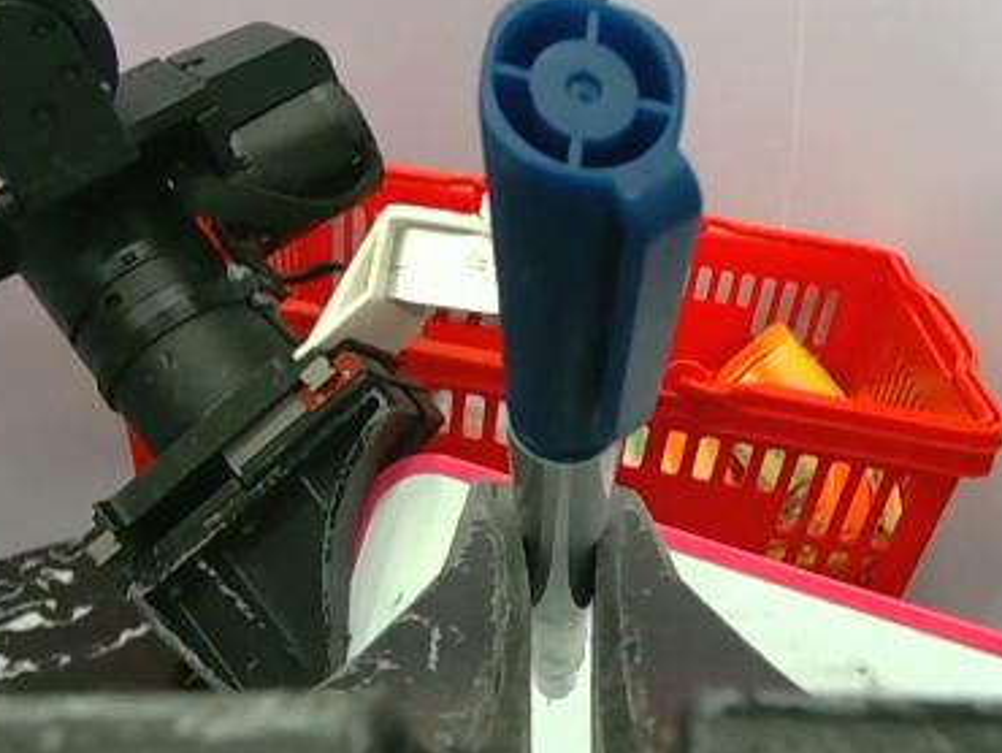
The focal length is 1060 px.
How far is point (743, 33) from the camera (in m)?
0.799
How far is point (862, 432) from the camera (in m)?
0.476
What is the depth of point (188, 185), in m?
0.343
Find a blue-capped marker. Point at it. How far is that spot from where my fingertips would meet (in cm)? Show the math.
Where the fingertips would meet: pixel (566, 518), depth ≈ 14.9 cm
Blue-capped marker: pixel (597, 193), depth ≈ 6.0 cm
Ahead = object depth - fingertip depth = 6.0 - 14.9 = -8.9 cm
Right of the fingertips ≈ 0.3 cm
Down from the fingertips ≈ -3.0 cm
Total distance = √(ahead² + right² + down²) = √((-8.9)² + 0.3² + (-3.0)²) = 9.4 cm
